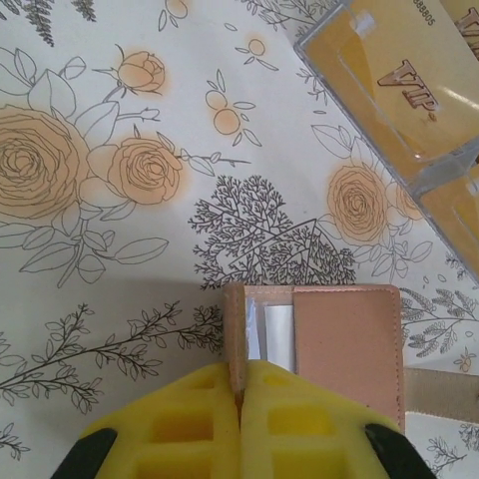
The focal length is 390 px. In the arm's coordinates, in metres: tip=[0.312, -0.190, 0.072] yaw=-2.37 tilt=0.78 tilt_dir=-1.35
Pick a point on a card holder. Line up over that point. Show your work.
Card holder: pixel (345, 348)
Where the gripper would land: (170, 360)
Error right in the image ≈ 0.074 m
Error up in the image ≈ 0.001 m
Image right, in the arm's axes = (cos(yaw), sin(yaw)) = (cos(-2.37), sin(-2.37)) = (-0.717, -0.697)
Image up, in the arm's axes = (-sin(yaw), cos(yaw)) = (0.697, -0.717)
Move = error right * image right + error up * image up = 0.074 * (-0.717, -0.697) + 0.001 * (0.697, -0.717) = (-0.052, -0.052) m
Target = tip + move = (0.312, -0.190) + (-0.052, -0.052) = (0.260, -0.242) m
Length of the move = sqrt((-0.052)^2 + (-0.052)^2) = 0.074 m
Already lined up (within 0.02 m)? 0.074 >= 0.02, so no
